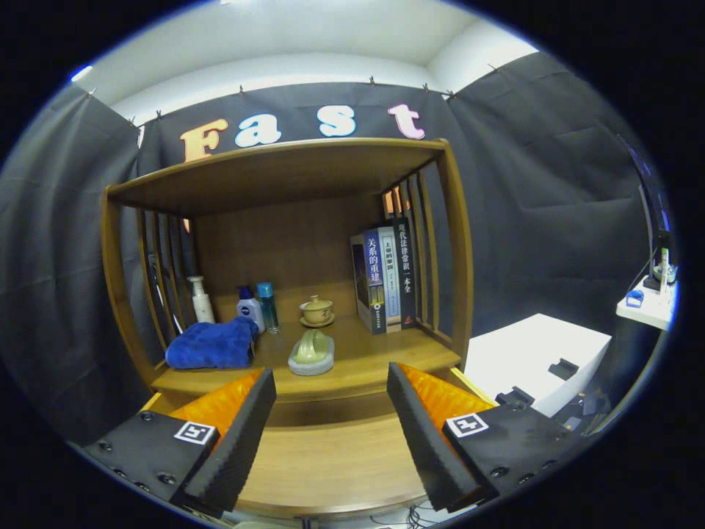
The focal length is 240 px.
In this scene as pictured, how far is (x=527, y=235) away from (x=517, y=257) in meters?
0.149

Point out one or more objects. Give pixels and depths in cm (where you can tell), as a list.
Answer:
- plain white box (532, 356)
- folded blue towel (211, 345): 34.7 cm
- small lidded ceramic teacup (316, 310): 55.8 cm
- wooden countertop (330, 455)
- white pump bottle (200, 300): 49.3 cm
- slatted wooden shelf cabinet (293, 176): 36.6 cm

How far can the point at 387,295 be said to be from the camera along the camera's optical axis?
473 mm

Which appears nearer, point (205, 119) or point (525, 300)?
point (205, 119)

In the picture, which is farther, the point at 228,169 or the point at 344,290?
the point at 344,290

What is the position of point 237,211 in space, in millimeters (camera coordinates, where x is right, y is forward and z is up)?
(-305, 567, 166)

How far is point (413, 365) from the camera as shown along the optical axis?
1.170ft

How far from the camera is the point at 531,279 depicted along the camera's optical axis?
99.9cm

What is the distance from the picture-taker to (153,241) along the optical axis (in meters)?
0.367

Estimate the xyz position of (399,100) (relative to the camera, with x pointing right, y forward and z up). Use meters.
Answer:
(0.296, 0.977, 1.042)

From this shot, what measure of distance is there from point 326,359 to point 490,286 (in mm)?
1026

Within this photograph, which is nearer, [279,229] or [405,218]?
[405,218]

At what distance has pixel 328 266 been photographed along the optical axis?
0.629m

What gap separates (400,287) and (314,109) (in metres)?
1.056

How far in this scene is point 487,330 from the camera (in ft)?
3.576

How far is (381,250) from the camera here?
45.9cm

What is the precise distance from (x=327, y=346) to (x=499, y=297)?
107.9 centimetres

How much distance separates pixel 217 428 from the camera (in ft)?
0.198
